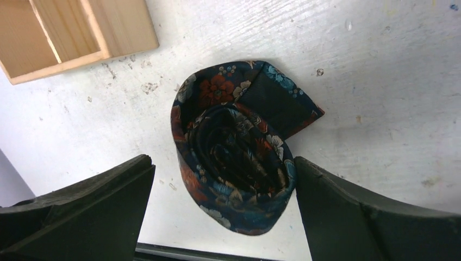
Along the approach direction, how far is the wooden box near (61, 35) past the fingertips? Something like 117 mm.
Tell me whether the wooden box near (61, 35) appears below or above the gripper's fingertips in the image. The wooden box near (61, 35) appears above the gripper's fingertips in the image.
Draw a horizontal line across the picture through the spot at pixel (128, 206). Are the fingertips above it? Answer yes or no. Yes.
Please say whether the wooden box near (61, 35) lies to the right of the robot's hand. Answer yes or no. no
